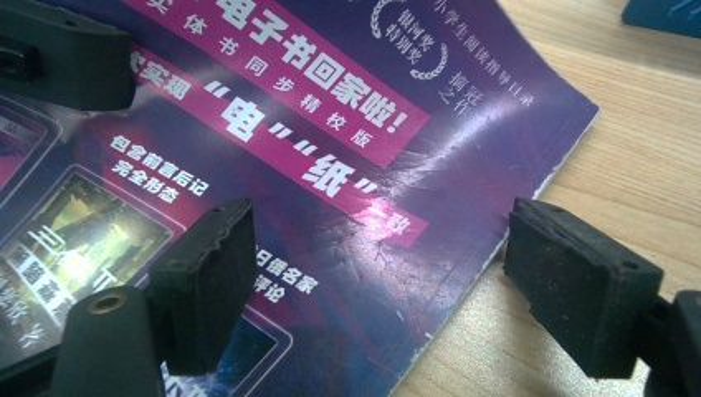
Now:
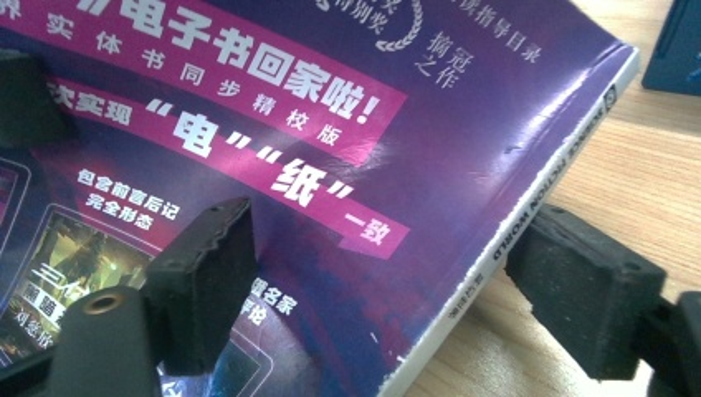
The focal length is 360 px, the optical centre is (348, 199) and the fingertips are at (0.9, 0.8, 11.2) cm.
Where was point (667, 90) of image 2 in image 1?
[644, 25]
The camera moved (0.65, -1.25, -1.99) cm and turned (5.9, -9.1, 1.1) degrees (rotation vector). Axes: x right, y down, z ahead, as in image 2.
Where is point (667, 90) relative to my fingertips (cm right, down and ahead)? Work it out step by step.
In image 1: (644, 25)
Lens distortion: small
With the camera's turn undone = (644, 25) rotated by (-5.9, 9.1, -1.1) degrees = (733, 39)
Parallax in x = 733 - 667 = 66 px
Pixels from centre = 733 - 348 = 385 px
Depth = (focal length * move right - pixels from centre * move ahead) / parallax = (360 * 0.65 - 385 * (-1.99)) / 66 = (234 - (-766.15)) / 66 = 1000.15 / 66 = 15.2 cm
Right of the camera ≈ 13.6 cm
Down from the camera ≈ -4.7 cm
From the fingertips = (right, down, depth) - fingertips = (13.6, -4.7, 15.2) - (0.9, 0.8, 11.2) = (12.7, -5.5, 4.0) cm
Would closing now pinch that exact spot? no
